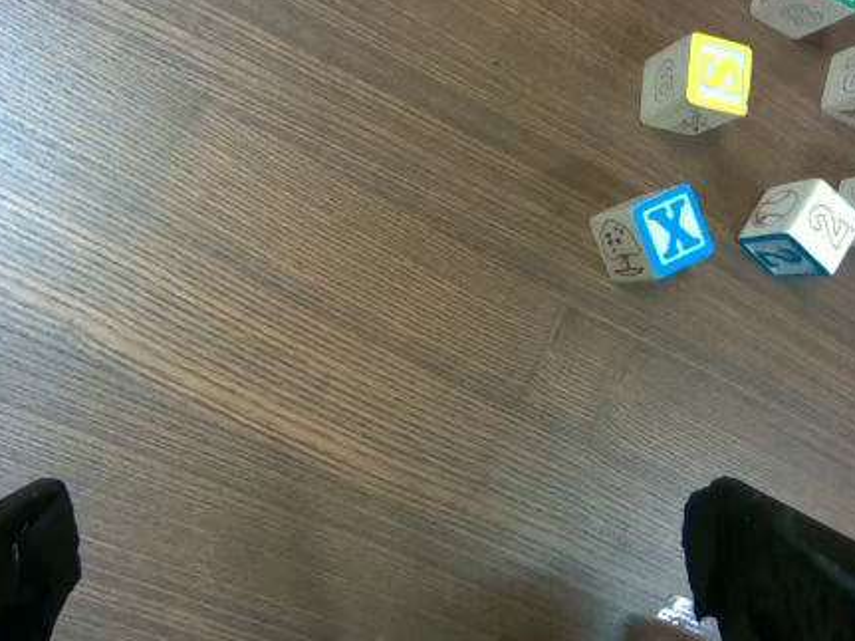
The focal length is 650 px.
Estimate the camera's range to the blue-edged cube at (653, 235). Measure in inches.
Depth: 9.7in.
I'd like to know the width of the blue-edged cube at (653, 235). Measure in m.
Looks like 0.041m.
